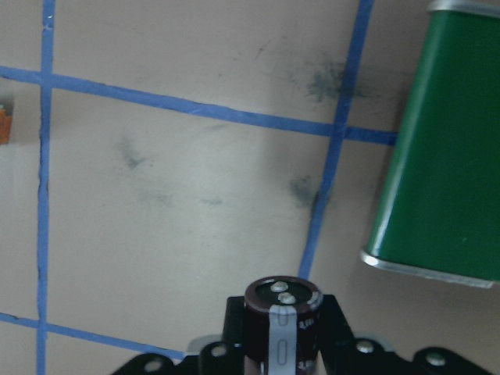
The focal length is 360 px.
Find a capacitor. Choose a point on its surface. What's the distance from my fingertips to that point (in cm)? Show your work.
Where the fingertips would meet: at (280, 318), depth ≈ 16.0 cm
Capacitor: at (282, 304), depth ≈ 12.7 cm
Ahead = object depth - fingertip depth = 12.7 - 16.0 = -3.3 cm
Right of the fingertips ≈ -0.2 cm
Down from the fingertips ≈ -1.7 cm
Total distance = √(ahead² + right² + down²) = √((-3.3)² + (-0.2)² + (-1.7)²) = 3.7 cm
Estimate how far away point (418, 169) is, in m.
0.222
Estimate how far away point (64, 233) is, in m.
0.332
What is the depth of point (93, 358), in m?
0.363
